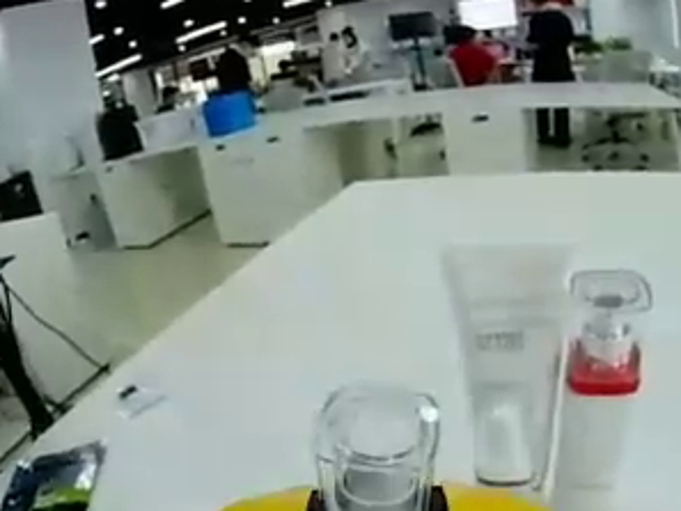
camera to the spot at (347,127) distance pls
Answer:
It's about 313 centimeters away.
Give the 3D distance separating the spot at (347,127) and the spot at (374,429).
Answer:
Around 315 centimeters.
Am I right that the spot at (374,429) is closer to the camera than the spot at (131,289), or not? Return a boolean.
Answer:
True
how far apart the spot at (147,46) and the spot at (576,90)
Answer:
The distance is about 504 centimeters.
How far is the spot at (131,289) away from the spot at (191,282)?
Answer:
The distance is about 46 centimeters.
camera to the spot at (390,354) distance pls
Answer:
About 47 centimeters.
